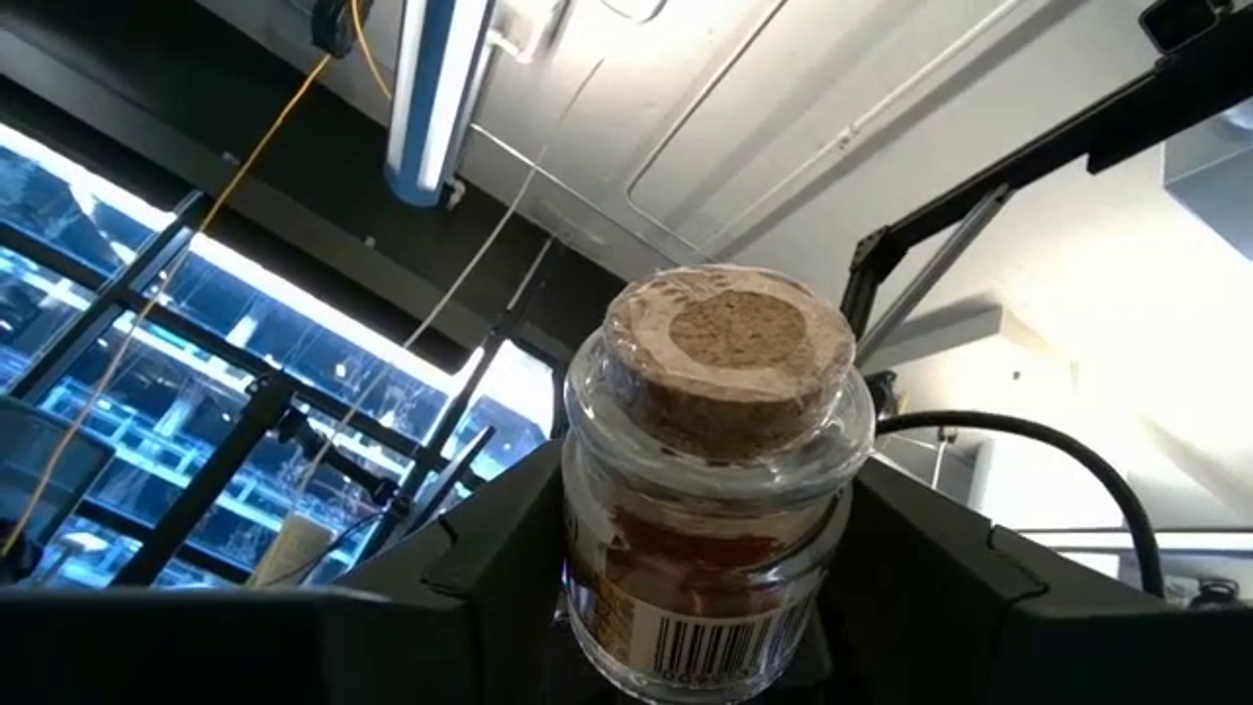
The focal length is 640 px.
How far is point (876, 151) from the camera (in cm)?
223.8
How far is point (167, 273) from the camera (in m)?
2.798
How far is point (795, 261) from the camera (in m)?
2.922
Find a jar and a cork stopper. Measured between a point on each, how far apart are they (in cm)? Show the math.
Jar: at (701, 537), depth ≈ 7.6 cm
Cork stopper: at (729, 343), depth ≈ 7.7 cm
Gap across the image ≈ 2.3 cm
Depth gap = 7.7 − 7.6 = 0.1 cm
Total distance = √(gap across the image² + depth gap²) = √(2.3² + 0.1²) = 2.3 cm
